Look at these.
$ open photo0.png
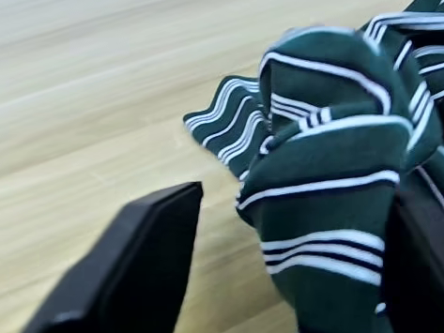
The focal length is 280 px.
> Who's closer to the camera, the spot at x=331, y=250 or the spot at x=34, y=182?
the spot at x=331, y=250
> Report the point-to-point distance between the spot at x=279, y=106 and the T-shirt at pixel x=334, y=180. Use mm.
approximately 36 millimeters
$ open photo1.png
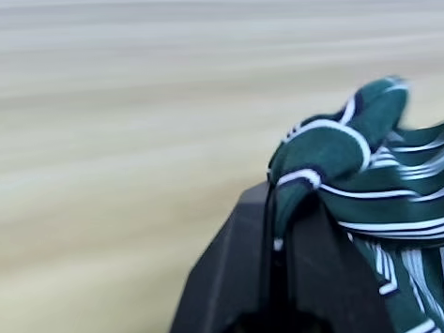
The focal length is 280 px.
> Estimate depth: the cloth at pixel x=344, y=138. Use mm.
approximately 79 millimeters
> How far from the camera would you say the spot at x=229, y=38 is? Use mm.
approximately 377 millimeters
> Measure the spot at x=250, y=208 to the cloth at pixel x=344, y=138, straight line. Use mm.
approximately 35 millimeters
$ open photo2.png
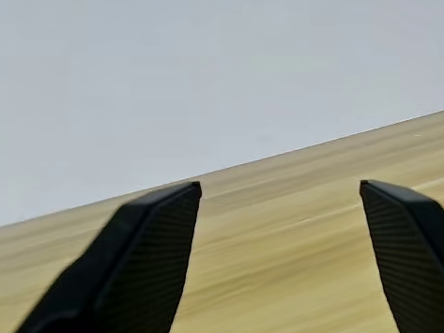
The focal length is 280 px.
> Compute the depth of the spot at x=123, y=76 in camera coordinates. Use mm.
approximately 538 millimeters
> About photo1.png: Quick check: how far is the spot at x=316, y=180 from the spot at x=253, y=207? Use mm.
approximately 18 millimeters
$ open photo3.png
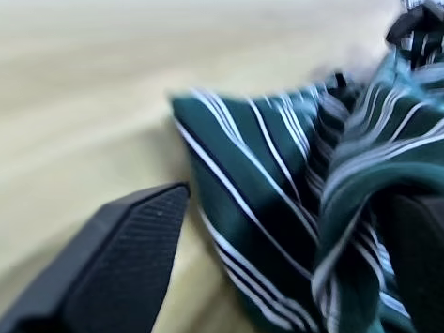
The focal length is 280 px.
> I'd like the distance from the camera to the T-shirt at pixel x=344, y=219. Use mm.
approximately 85 millimeters
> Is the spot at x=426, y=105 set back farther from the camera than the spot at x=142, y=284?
yep
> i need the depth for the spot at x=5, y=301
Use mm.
approximately 92 millimeters
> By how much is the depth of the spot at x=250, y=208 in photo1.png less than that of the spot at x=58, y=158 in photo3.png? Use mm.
53 millimeters
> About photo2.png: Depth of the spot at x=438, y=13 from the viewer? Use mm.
approximately 537 millimeters
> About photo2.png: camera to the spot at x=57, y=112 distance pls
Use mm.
approximately 544 millimeters
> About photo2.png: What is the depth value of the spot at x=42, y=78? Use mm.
approximately 525 millimeters
